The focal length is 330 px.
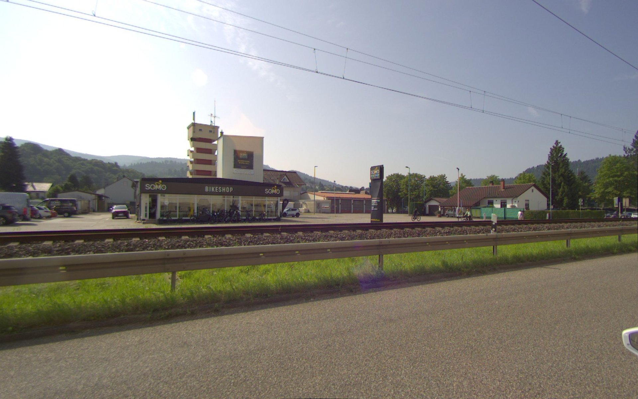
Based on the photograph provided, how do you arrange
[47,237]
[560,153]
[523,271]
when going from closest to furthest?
[523,271], [47,237], [560,153]

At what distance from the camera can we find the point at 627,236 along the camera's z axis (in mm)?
14467

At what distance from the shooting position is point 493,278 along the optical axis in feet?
22.3

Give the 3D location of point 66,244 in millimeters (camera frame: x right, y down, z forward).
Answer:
(-5923, 952, 7598)

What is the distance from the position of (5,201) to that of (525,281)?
36.2 meters

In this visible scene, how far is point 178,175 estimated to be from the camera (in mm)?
32074

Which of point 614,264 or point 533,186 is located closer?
point 614,264

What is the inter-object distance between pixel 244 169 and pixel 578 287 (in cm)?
5955

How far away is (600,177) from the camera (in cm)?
6314

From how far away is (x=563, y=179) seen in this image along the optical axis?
199ft

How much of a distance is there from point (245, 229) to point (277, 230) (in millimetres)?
1093

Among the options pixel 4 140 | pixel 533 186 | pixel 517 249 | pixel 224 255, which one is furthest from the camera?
pixel 4 140

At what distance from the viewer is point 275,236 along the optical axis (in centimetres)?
1023

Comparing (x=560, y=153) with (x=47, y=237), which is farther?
(x=560, y=153)

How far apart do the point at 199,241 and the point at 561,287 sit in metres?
8.33

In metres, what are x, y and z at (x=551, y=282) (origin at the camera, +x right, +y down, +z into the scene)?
(4.55, 1.53, 6.48)

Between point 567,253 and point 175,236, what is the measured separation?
11315mm

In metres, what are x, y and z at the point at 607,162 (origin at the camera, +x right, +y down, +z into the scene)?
(54.30, -7.10, 62.00)

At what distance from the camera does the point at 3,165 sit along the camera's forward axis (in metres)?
77.3

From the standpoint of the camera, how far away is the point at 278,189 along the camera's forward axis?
122ft

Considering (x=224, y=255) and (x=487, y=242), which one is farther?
(x=487, y=242)

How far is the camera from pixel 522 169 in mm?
76409

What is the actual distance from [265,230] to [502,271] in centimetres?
696
